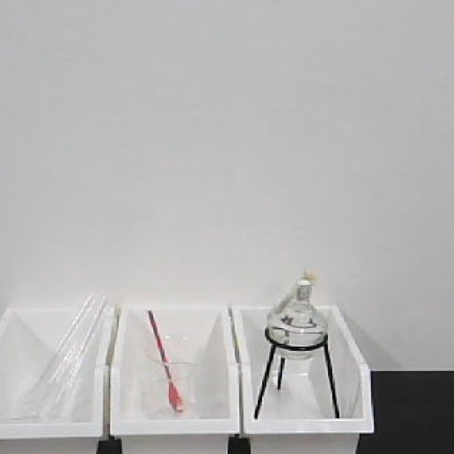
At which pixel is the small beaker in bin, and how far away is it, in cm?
(186, 381), 99.4 cm
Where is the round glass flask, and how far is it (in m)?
(297, 328), 0.926 m
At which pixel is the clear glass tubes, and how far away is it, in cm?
(42, 398), 97.5 cm
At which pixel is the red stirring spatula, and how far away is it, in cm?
(176, 403), 95.5 cm
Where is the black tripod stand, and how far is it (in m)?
(274, 348), 1.017 m
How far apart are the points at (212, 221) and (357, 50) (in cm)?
28.3
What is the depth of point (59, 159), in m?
0.92
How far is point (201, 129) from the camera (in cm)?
91.6
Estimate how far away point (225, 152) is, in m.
0.93
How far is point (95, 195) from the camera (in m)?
0.94
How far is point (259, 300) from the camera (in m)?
1.01
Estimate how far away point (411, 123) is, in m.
0.92
